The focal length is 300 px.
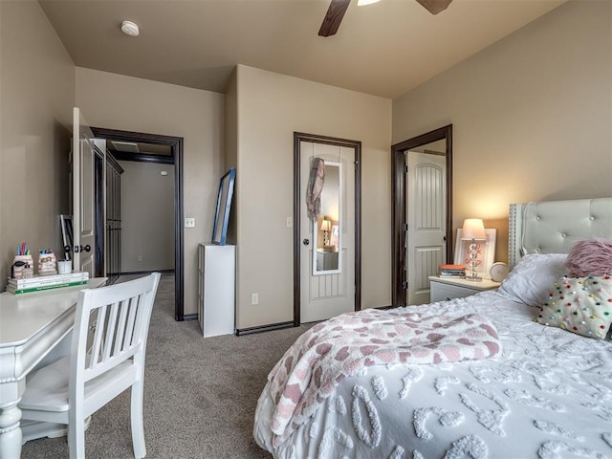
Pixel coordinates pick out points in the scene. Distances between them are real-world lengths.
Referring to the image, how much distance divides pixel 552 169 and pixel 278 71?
269 centimetres

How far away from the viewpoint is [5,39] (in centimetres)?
175

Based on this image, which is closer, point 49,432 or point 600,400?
point 600,400

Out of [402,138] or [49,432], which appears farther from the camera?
[402,138]

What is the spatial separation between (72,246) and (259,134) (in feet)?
6.73

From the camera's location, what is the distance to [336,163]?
11.8 ft

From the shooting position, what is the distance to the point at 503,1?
2.20 m

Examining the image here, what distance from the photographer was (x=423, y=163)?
386 cm

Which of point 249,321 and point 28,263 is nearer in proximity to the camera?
point 28,263

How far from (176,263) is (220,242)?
2.38 ft

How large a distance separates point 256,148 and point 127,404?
7.91ft

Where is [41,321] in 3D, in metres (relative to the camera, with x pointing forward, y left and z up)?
(1.16, 1.02, -0.36)

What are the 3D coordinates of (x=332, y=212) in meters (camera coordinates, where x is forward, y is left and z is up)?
(3.59, -0.32, 0.20)

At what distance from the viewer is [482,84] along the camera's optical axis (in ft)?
9.26

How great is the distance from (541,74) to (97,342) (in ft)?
11.1

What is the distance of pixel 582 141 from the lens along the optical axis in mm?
2127

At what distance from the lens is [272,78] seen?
10.6 feet

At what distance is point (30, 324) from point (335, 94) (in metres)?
3.48

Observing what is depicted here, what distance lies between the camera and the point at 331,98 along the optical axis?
359 cm

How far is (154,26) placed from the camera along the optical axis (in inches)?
97.3

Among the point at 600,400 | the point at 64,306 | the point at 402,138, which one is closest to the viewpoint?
the point at 600,400

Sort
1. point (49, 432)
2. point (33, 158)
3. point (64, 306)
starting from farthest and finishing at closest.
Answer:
1. point (33, 158)
2. point (49, 432)
3. point (64, 306)

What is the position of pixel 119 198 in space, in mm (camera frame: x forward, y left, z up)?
(6164, 3863, 642)
